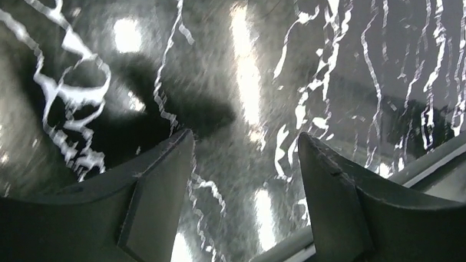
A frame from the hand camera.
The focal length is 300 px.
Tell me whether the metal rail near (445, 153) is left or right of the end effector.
Going by the photo, right.
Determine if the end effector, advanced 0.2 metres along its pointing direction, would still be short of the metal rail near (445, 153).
no
